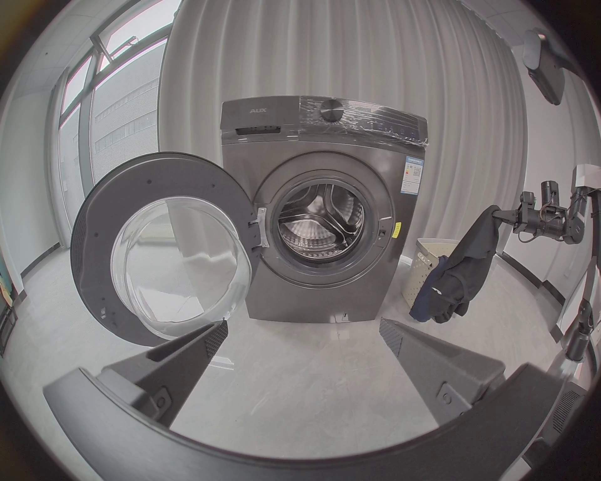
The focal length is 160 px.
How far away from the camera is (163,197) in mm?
233

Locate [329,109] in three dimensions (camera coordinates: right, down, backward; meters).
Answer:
(0.070, -0.317, -0.324)

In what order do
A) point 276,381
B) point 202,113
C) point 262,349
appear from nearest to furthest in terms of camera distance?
point 276,381 < point 262,349 < point 202,113

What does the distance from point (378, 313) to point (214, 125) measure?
1368 mm

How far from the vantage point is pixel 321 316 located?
0.664m

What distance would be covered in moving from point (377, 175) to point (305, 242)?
48.3 cm

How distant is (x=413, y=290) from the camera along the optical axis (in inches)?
28.78

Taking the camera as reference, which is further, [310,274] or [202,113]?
[202,113]

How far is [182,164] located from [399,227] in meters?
0.595

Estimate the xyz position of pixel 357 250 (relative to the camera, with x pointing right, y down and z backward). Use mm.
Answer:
(192, 33, -527)

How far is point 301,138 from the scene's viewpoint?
0.370m

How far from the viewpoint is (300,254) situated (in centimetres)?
61.2

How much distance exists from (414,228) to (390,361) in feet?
3.146

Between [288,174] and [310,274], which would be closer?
[288,174]

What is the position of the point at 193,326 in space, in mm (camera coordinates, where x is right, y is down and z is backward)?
(-254, 205, -317)

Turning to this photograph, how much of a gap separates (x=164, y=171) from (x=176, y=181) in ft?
0.099

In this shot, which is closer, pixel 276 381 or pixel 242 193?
pixel 242 193

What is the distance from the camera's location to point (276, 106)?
33.3 centimetres

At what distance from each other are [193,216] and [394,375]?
829mm

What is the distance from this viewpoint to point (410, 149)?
36.7 centimetres

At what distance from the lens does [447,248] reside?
2.491ft

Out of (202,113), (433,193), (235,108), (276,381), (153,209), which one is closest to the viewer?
(153,209)

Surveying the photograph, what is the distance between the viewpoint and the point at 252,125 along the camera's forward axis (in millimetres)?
346
